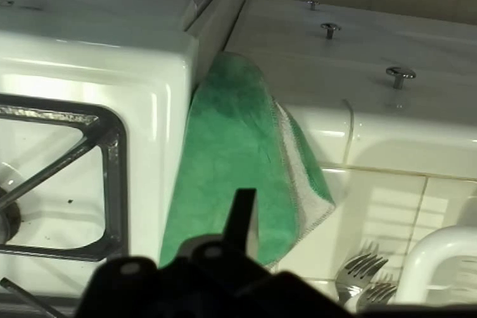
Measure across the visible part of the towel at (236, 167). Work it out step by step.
Actual span ≈ 11.2 cm
Edges: (181, 156), (326, 186)
Apparent span = √((326 - 181)² + (186 - 156)²) = 148 px
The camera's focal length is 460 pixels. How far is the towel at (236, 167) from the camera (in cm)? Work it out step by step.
Distance = focal length × actual span / apparent span = 460 × 11.2 / 148 = 34.8 cm
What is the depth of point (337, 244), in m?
0.393
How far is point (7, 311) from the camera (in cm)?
43.1
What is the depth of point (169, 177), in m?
0.364
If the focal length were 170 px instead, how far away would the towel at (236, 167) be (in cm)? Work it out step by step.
Distance = focal length × actual span / apparent span = 170 × 11.2 / 148 = 12.9 cm
